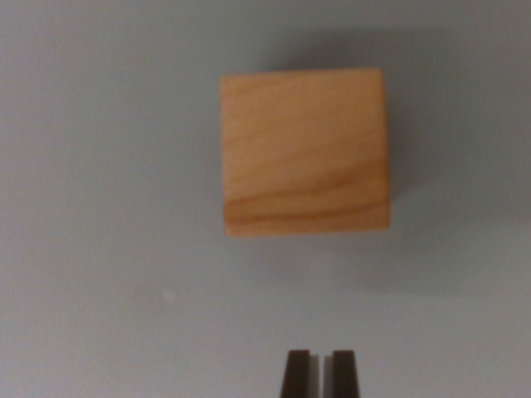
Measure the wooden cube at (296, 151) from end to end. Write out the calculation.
Physical span ≈ 4.4 cm
Edges: (223, 155), (388, 148)
Apparent span = √((388 - 223)² + (155 - 148)²) = 165 px
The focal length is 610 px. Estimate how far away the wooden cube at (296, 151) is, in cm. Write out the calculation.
Depth = focal length × physical span / apparent span = 610 × 4.4 / 165 = 16.3 cm
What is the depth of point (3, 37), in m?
0.20
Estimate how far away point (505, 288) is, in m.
0.20
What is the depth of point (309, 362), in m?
0.14
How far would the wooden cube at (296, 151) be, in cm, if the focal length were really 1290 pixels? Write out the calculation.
Depth = focal length × physical span / apparent span = 1290 × 4.4 / 165 = 34.4 cm
